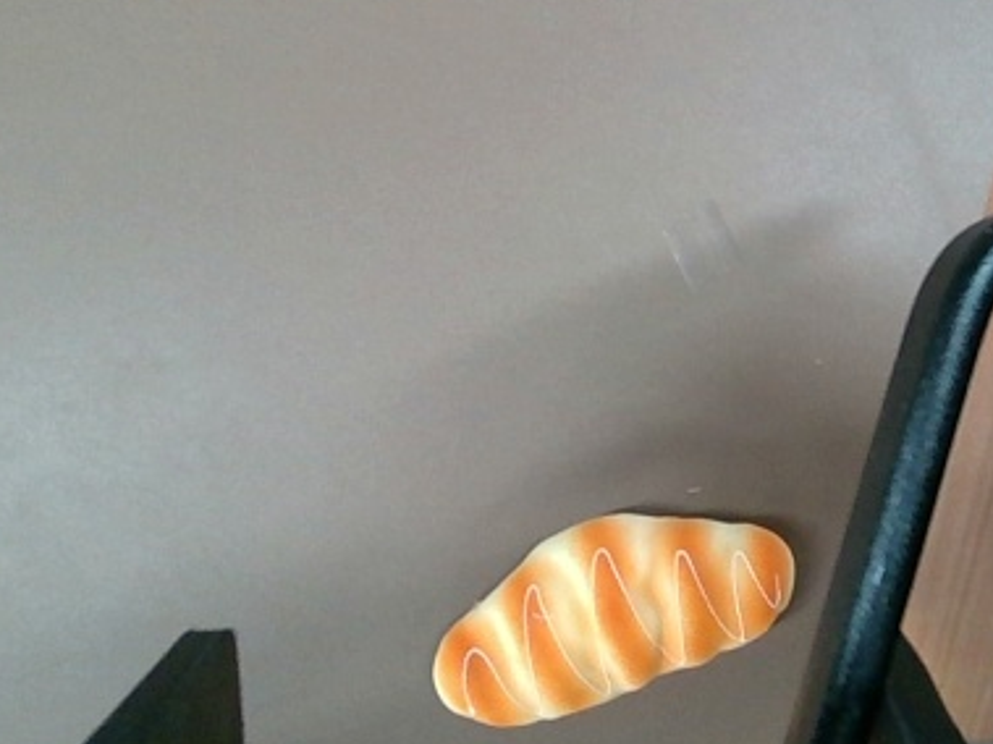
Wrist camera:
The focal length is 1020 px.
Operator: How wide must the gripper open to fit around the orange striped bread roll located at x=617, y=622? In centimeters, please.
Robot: 6.1 cm
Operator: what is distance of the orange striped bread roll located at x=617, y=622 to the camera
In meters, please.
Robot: 0.358 m
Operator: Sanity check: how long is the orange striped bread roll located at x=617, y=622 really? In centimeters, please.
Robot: 13.8 cm
